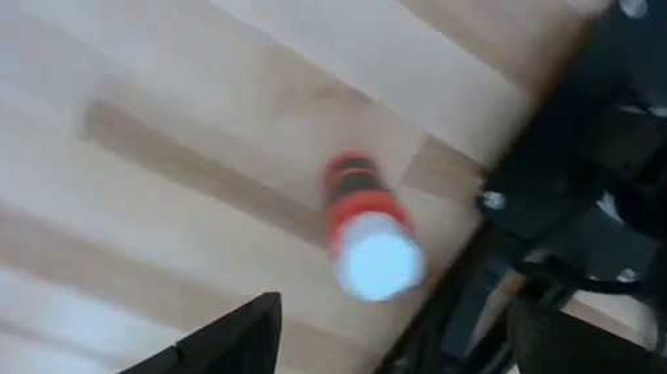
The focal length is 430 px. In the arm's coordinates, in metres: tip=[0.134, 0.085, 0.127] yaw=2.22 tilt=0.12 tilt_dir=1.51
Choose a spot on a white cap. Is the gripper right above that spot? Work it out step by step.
White cap: pixel (371, 246)
Going straight down, the gripper lands at: (377, 239)
Offset right in the image ≈ -0.002 m
Offset up in the image ≈ -0.002 m
Image right, in the arm's axes = (cos(yaw), sin(yaw)) = (cos(2.22), sin(2.22)) = (-0.605, 0.797)
Image up, in the arm's axes = (-sin(yaw), cos(yaw)) = (-0.797, -0.605)
Move = offset right × image right + offset up × image up = -0.002 × (-0.605, 0.797) + (-0.002) × (-0.797, -0.605) = (0.003, 0.000) m
New position = tip + move = (0.134, 0.085) + (0.003, 0.000) = (0.137, 0.085) m
Distance to move = √(0.003² + 0.000²) = 0.003 m
Lined up (within 0.02 m)? 0.003 < 0.02, so yes
